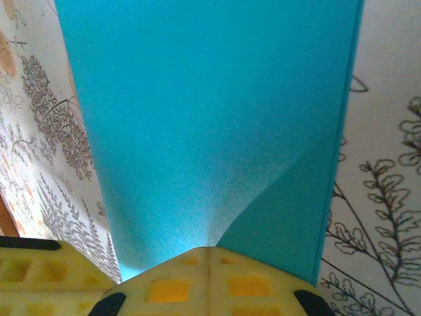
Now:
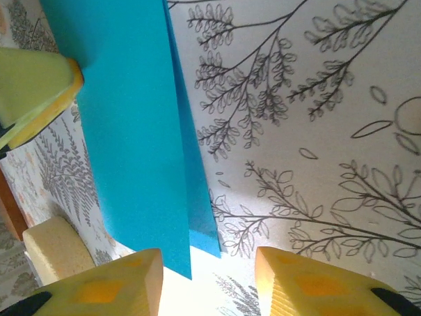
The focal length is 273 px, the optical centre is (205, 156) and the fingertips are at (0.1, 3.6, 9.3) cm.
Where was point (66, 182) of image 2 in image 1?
[75, 241]
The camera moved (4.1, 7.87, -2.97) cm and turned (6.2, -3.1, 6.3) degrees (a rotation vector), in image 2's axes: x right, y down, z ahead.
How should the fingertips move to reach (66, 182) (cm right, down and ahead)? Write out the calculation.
In image 1: (75, 241)
Lens distortion: small
Corrected for the turn = (75, 241) rotated by (-6.2, 3.1, -6.3) degrees = (99, 286)
Disparity in y = 286 − 182 = 104 px
Pixels from centre = 286 − 156 = 130 px
Depth = (focal length × move down − pixels from centre × move ahead) ÷ disparity = (273 × 7.87 − 130 × (-2.97)) ÷ 104 = (2148.51 − (-386.1)) ÷ 104 = 2534.61 ÷ 104 = 24.4 cm
Right of the camera ≈ -12.6 cm
Down from the camera ≈ 2.3 cm
From the fingertips = (right, down, depth) − fingertips = (-12.6, 2.3, 24.4) − (0.1, 3.6, 9.3) = (-12.7, -1.3, 15.1) cm
If I closed now, would that point be between the fingertips? no
